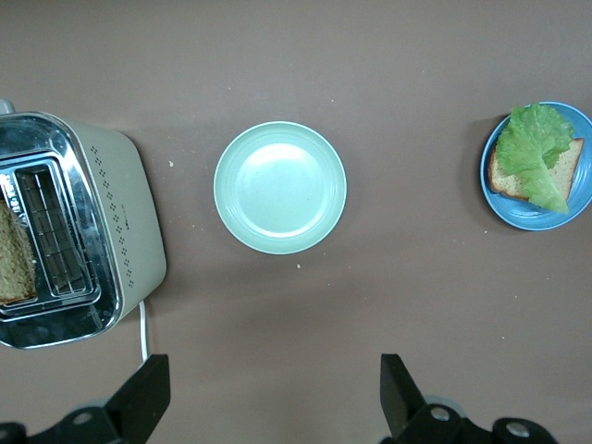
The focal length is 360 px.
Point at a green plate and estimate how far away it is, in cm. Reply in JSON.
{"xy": [278, 187], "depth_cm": 55.5}
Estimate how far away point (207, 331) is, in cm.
58.9
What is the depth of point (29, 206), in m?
0.376
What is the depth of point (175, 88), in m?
0.532
